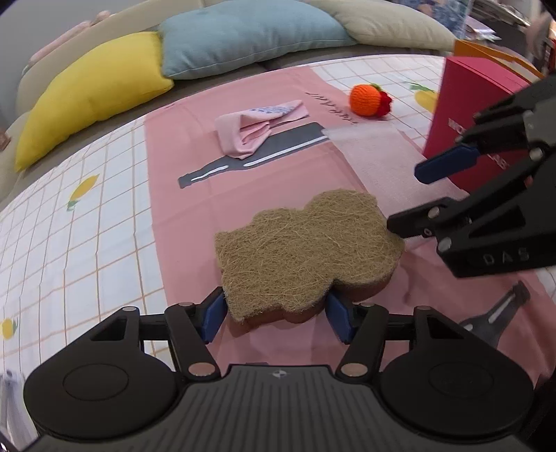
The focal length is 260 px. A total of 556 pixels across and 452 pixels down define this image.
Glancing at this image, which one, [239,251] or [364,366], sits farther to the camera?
[239,251]

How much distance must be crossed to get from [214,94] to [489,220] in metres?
0.409

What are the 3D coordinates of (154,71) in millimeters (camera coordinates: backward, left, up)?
(-373, 231, 299)

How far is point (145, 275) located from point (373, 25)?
0.645m

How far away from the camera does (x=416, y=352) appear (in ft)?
0.201

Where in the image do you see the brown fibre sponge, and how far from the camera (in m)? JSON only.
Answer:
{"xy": [306, 253], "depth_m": 0.148}

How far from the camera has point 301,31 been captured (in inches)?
16.53

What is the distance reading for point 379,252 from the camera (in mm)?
144

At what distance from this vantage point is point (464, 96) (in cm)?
15.1

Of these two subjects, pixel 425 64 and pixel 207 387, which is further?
pixel 425 64

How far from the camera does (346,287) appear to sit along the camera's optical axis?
0.456 ft

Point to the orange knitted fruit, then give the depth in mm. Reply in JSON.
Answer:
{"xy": [365, 99], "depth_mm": 269}

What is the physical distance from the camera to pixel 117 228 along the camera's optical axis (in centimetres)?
22.7

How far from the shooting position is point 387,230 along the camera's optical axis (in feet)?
0.499

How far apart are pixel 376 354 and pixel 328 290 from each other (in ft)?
0.225

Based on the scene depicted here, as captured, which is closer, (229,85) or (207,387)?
(207,387)

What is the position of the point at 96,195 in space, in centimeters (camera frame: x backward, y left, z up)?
(-26.4, 23.0, 4.6)

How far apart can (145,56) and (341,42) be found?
1.409 feet

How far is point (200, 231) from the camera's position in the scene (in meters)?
0.213
